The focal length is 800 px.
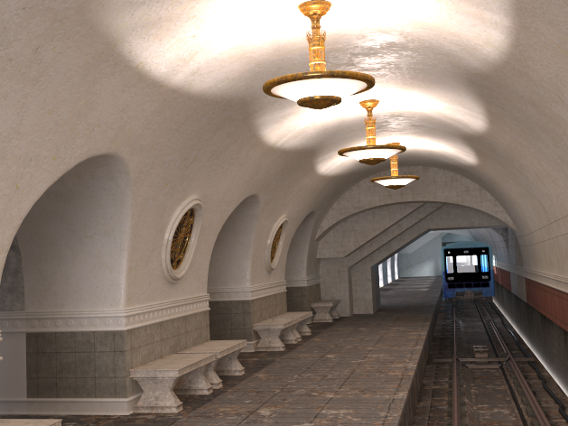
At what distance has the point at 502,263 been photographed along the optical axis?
3060 centimetres

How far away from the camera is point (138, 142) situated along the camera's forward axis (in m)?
8.35

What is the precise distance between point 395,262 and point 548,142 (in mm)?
46591

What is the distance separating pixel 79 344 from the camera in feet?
31.1

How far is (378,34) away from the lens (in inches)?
323

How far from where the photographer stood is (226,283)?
605 inches

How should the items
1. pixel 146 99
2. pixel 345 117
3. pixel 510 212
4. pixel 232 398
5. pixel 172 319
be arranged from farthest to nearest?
pixel 510 212 > pixel 345 117 > pixel 172 319 > pixel 232 398 > pixel 146 99

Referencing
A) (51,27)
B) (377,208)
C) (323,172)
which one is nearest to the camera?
(51,27)

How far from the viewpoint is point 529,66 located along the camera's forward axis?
7259 mm

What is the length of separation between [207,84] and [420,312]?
16.2 metres

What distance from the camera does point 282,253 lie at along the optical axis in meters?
17.9

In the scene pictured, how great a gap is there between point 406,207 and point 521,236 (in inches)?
131

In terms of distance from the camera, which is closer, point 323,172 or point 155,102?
point 155,102

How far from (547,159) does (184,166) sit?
15.2 feet

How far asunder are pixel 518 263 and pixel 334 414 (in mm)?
15574

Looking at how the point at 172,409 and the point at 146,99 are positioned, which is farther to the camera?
the point at 172,409

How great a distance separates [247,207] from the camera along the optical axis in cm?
1460

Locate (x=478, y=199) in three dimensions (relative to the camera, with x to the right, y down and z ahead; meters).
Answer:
(5.01, -0.34, 20.86)

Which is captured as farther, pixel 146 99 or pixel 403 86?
pixel 403 86

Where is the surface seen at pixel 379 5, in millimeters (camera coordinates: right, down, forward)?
(861, -1866, 7189)

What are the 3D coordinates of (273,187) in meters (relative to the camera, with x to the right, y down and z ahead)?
(-0.20, -0.47, 14.62)

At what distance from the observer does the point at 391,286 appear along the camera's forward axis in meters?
42.6

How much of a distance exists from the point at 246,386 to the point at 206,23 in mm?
5731
